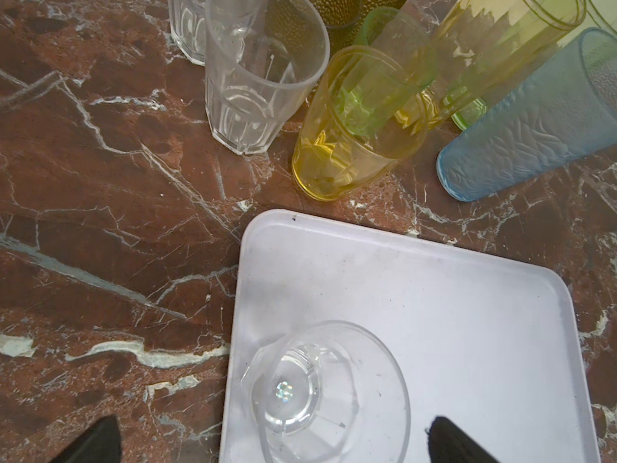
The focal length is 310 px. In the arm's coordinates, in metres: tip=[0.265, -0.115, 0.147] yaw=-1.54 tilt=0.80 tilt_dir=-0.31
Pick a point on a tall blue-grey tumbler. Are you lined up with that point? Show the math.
Tall blue-grey tumbler: pixel (580, 107)
Where the gripper would land if it went straight down: (211, 392)
Gap right in the image ≈ 0.236 m
Gap up in the image ≈ 0.183 m
Image right, in the arm's axes = (cos(yaw), sin(yaw)) = (cos(-1.54), sin(-1.54)) = (0.031, -1.000)
Image up, in the arm's axes = (-sin(yaw), cos(yaw)) = (1.000, 0.031)
Move = gap right * image right + gap up * image up = 0.236 * (0.031, -1.000) + 0.183 * (1.000, 0.031) = (0.190, -0.230) m
New position = tip + move = (0.265, -0.115) + (0.190, -0.230) = (0.455, -0.345) m
Length of the move = sqrt(0.190^2 + (-0.230)^2) = 0.298 m
Lined up (within 0.02 m)? 0.298 >= 0.02, so no
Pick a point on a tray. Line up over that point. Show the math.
Tray: pixel (471, 316)
Where the gripper would land if it went straight down: (211, 392)
Gap right in the image ≈ 0.256 m
Gap up in the image ≈ 0.056 m
Image right, in the arm's axes = (cos(yaw), sin(yaw)) = (cos(-1.54), sin(-1.54)) = (0.031, -1.000)
Image up, in the arm's axes = (-sin(yaw), cos(yaw)) = (1.000, 0.031)
Move = gap right * image right + gap up * image up = 0.256 * (0.031, -1.000) + 0.056 * (1.000, 0.031) = (0.064, -0.254) m
New position = tip + move = (0.265, -0.115) + (0.064, -0.254) = (0.329, -0.369) m
Length of the move = sqrt(0.064^2 + (-0.254)^2) = 0.262 m
Lined up to begin with (within 0.02 m)? 0.262 >= 0.02, so no
